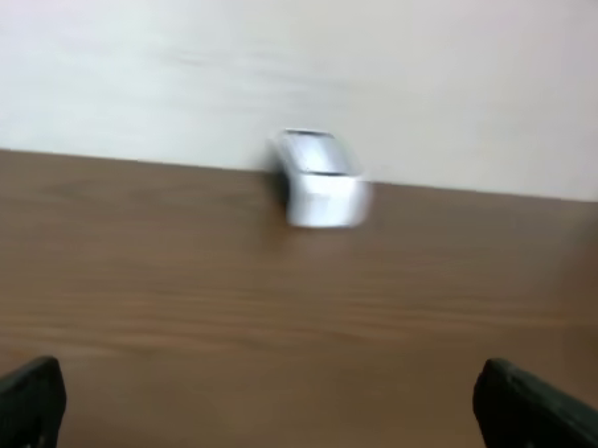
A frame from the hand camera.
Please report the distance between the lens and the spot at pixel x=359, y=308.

Roughly 44.1 centimetres

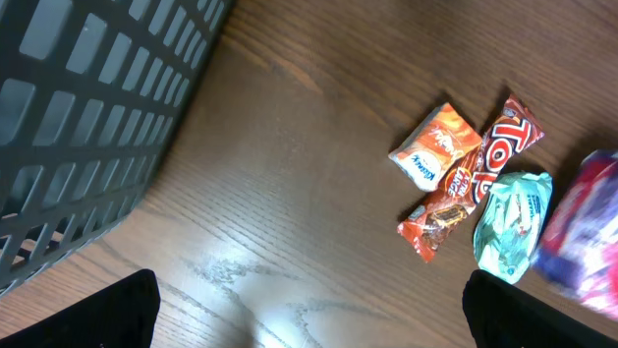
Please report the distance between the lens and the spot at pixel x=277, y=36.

Roughly 32.4 centimetres

